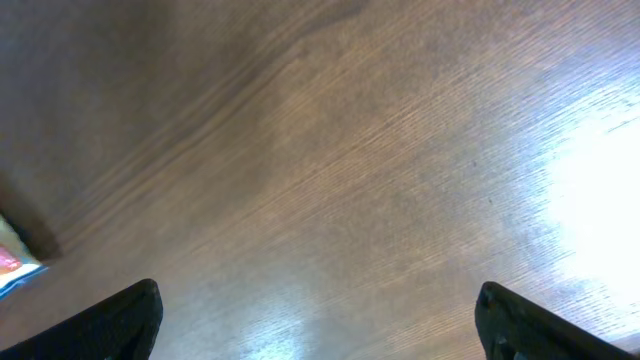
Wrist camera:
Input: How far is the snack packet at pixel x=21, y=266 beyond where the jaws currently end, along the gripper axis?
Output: 18.1 cm in the pointing direction.
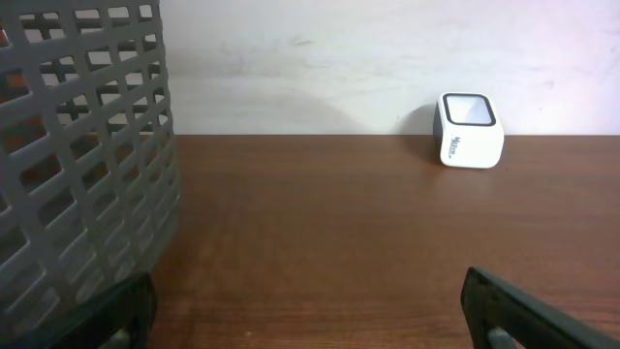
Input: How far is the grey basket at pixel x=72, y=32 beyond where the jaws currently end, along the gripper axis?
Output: 12.9 cm in the pointing direction.
